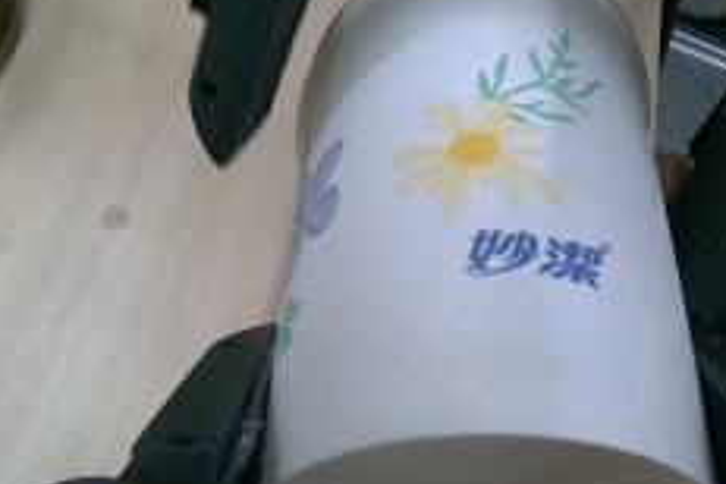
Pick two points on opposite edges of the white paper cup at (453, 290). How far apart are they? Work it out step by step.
Physical size ≈ 4.3 cm
Opposite edges: (290, 290), (677, 290)
Apparent size = 677 − 290 = 387 px
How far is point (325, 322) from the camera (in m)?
0.069
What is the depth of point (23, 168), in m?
0.165
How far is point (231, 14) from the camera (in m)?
0.093
